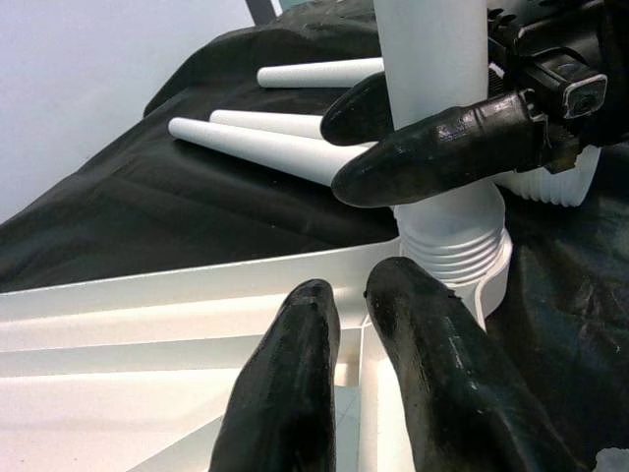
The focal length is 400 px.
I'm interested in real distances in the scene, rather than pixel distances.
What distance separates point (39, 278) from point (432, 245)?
32.5cm

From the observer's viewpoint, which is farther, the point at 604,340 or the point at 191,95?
the point at 191,95

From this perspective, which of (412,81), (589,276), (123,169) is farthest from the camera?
(123,169)

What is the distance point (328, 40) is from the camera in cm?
48.1

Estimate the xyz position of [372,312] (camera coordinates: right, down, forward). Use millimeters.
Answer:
(13, 19, 98)

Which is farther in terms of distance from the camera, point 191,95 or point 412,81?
point 191,95

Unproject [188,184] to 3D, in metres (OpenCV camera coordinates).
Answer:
(-0.117, -0.046, 0.353)

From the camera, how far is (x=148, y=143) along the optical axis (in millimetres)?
469

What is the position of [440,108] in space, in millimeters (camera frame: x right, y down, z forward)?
(39, -42, 129)

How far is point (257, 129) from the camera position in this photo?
0.356 meters

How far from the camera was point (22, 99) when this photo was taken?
54.7 centimetres

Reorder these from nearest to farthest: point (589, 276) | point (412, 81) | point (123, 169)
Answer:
point (412, 81) < point (589, 276) < point (123, 169)

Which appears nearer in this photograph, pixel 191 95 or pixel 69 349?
pixel 69 349

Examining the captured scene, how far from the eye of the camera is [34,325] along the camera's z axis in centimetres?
26.9

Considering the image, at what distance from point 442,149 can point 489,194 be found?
42 mm

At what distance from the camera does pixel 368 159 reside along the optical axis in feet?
0.449

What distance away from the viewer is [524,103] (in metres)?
0.124

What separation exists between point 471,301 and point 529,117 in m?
0.076

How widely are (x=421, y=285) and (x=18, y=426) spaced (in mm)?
236

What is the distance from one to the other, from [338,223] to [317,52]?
31.2 centimetres

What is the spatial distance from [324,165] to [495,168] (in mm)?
136

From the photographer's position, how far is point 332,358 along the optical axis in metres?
0.080

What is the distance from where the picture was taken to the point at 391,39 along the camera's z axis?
0.128 meters
